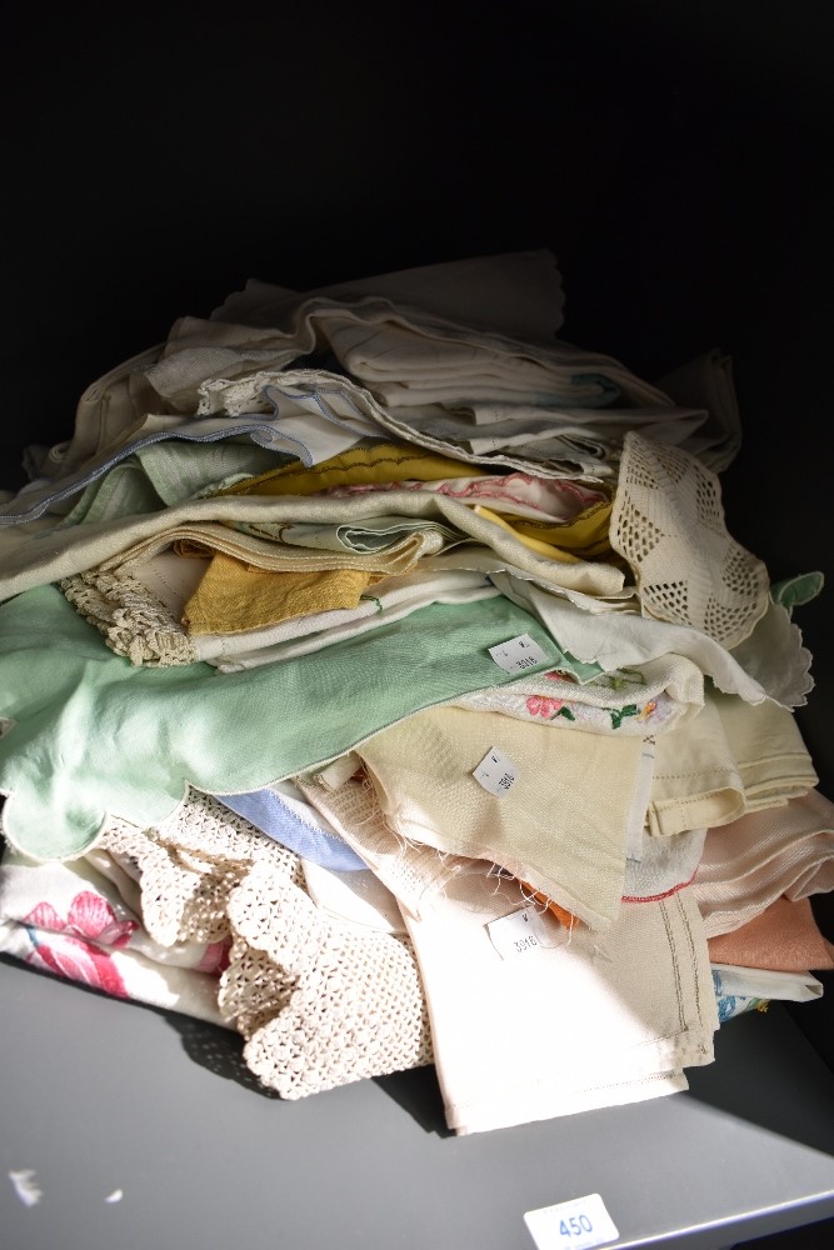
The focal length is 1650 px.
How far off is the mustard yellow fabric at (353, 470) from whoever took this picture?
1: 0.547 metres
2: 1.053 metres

2

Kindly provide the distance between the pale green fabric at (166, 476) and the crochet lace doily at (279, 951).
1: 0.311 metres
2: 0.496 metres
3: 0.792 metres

1

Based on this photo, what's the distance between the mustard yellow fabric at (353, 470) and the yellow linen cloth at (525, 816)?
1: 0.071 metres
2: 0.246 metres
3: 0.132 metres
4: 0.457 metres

2

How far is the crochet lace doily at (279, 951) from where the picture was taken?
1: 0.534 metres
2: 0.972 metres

2

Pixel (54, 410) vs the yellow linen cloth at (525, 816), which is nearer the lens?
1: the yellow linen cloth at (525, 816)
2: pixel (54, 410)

1

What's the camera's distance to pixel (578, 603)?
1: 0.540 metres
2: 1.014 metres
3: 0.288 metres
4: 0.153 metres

2

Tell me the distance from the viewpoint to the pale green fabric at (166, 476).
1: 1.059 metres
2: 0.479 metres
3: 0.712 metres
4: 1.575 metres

1

